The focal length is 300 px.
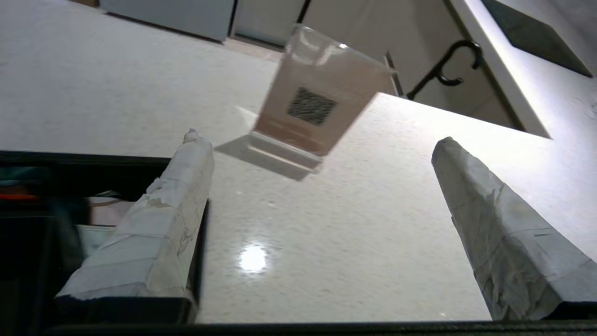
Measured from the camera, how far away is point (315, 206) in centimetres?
36.0

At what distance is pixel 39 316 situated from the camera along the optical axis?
17.4cm

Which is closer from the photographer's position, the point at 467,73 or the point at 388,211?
the point at 388,211

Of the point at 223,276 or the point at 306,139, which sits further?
the point at 306,139

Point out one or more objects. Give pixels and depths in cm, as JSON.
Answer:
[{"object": "QR card", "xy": [317, 102], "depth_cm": 32.5}]

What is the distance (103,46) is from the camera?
36.0 centimetres

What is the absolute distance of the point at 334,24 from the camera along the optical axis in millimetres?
1691

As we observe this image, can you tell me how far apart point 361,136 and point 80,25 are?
0.393m

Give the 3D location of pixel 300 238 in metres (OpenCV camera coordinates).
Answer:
(0.001, 0.076, 0.330)

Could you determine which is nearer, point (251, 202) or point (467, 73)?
point (251, 202)

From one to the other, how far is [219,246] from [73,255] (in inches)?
4.87

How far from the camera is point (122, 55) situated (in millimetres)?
364

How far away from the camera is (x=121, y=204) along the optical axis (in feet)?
0.707

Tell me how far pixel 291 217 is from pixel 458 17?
42.59 inches

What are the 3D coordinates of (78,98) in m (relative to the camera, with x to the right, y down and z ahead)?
(-0.233, -0.074, 0.315)

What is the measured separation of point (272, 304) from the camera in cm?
28.3

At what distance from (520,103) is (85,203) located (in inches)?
37.44

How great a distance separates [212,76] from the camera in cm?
40.3
